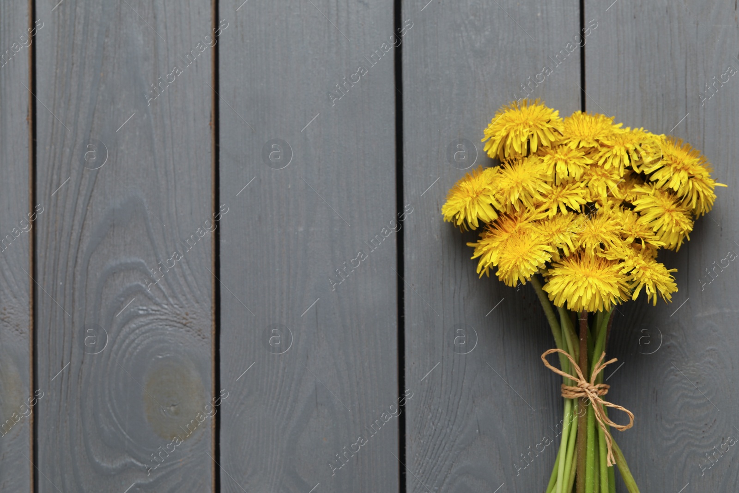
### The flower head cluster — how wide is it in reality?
About 13.1 cm.

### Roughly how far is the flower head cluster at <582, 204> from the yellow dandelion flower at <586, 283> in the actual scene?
About 4.3 cm.

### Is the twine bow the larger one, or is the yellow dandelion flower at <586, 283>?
The twine bow.

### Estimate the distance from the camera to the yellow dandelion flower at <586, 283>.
About 32.9 cm.

